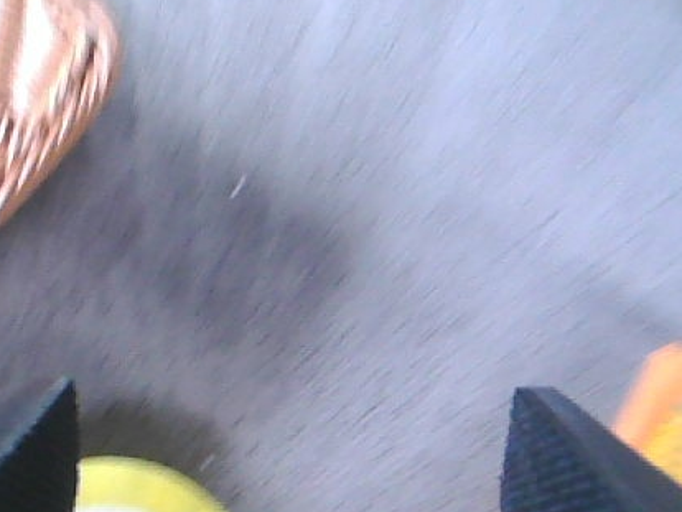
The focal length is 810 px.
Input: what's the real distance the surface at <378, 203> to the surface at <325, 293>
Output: around 0.053 m
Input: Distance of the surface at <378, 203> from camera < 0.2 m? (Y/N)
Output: N
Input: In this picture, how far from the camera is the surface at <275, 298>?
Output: around 0.352 m
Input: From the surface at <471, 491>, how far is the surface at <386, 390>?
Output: around 0.051 m
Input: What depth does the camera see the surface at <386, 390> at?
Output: around 0.342 m
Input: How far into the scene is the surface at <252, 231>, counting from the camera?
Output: around 0.363 m
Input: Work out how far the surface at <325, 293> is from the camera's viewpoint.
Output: around 0.356 m
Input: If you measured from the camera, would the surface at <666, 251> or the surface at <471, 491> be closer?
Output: the surface at <471, 491>
